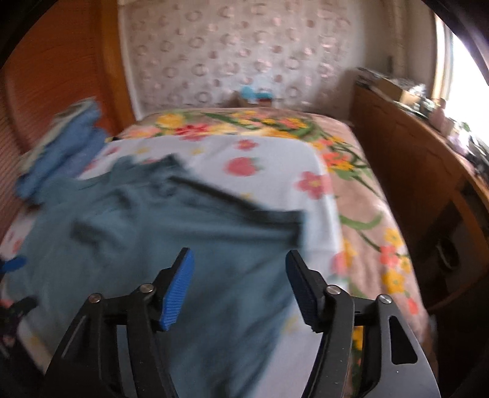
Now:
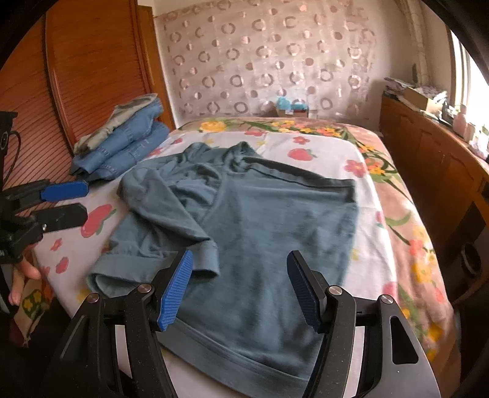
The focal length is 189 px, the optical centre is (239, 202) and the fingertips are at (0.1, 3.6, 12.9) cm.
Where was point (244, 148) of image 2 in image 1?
[172, 162]
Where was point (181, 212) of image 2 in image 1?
[87, 261]
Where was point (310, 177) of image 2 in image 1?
[246, 206]
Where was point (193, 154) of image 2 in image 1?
[117, 173]
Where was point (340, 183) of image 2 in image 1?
[285, 217]
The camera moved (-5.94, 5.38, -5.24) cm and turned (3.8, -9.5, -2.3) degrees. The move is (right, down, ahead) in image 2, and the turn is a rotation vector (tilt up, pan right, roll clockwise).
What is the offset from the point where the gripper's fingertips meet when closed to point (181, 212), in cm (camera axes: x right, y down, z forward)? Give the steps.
Same point in image 1: (87, 261)
Lens distortion: too large to triangulate
Depth by eye ≈ 21.7 cm
Right of the camera = (x − centre x) × depth ÷ focal length = (181 − 239) × 21.7 ÷ 189 = -6.7 cm
Down from the camera = (y − centre y) × depth ÷ focal length = (212 − 202) × 21.7 ÷ 189 = 1.1 cm
Offset = (right, down, depth) − fingertips = (-6.7, 1.1, 21.7) − (0.1, 3.6, 12.9) = (-6.8, -2.5, 8.8) cm
Would closing now pinch that exact spot? no
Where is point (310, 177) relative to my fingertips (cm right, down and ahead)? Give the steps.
Same point in image 1: (246, 206)
Lens distortion: small
Corrected for the turn = (246, 206) rotated by (-3.8, 9.5, 2.3) degrees = (278, 220)
Shift in y = 220 − 177 = 43 px
Pixels from centre = 220 − 202 = 18 px
Depth = (focal length × move down − pixels from centre × move ahead) ÷ shift = (189 × 5.38 − 18 × (-5.24)) ÷ 43 = (1016.82 − (-94.32)) ÷ 43 = 1111.14 ÷ 43 = 25.8 cm
Right of the camera ≈ 10.3 cm
Down from the camera ≈ -3.7 cm
Offset = (right, down, depth) − fingertips = (10.3, -3.7, 25.8) − (0.1, 3.6, 12.9) = (10.2, -7.3, 12.9) cm
Would closing now pinch that exact spot? no
